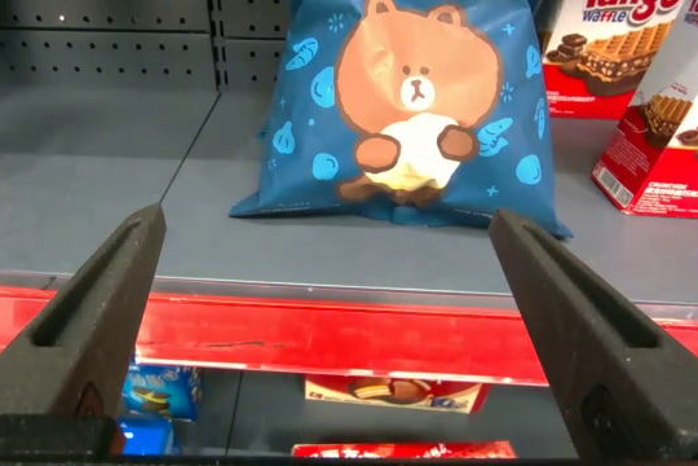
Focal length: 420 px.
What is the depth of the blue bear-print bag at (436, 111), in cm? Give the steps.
True span ≈ 16.3 cm
Edges: (273, 101), (548, 118)
Span in pixels = √((548 − 273)² + (118 − 101)²) = 276 px
Distance from the camera = focal length × true span ÷ span in pixels = 420 × 16.3 ÷ 276 = 24.8 cm
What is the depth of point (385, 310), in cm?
22.7
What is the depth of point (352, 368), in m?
0.237
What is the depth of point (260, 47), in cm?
44.8
